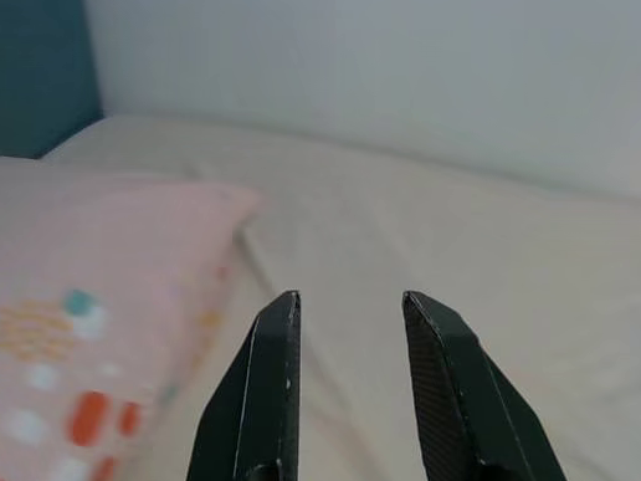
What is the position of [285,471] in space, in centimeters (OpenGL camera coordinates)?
(-0.5, -3.1, -6.9)

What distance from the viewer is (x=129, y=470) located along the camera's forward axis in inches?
15.75

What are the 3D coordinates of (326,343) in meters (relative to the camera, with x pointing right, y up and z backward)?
(0.006, -0.109, -0.537)

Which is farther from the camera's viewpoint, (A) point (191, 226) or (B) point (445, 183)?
(B) point (445, 183)

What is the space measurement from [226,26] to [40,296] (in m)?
0.600

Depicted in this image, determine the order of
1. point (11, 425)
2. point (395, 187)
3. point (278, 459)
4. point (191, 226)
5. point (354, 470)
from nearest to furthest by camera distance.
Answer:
1. point (278, 459)
2. point (11, 425)
3. point (354, 470)
4. point (191, 226)
5. point (395, 187)

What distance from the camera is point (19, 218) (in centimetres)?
45.2

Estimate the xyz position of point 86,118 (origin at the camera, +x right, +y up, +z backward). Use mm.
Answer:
(-412, 214, -886)

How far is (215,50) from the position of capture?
0.853 m

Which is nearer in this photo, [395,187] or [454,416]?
[454,416]

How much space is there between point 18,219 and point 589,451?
0.561 meters

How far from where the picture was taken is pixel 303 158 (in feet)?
2.775

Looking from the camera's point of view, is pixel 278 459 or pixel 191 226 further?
pixel 191 226

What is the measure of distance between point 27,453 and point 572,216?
0.793 metres

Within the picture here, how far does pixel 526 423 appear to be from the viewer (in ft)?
0.239

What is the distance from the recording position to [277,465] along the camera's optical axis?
0.066m

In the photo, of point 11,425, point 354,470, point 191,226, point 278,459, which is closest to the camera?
point 278,459

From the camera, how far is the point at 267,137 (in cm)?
89.0

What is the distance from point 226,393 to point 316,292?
52.3 centimetres

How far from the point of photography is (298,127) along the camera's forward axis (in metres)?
0.907

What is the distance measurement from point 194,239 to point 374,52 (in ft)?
1.553

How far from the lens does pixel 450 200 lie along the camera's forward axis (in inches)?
31.74

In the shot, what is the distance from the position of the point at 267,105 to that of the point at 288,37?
0.393ft
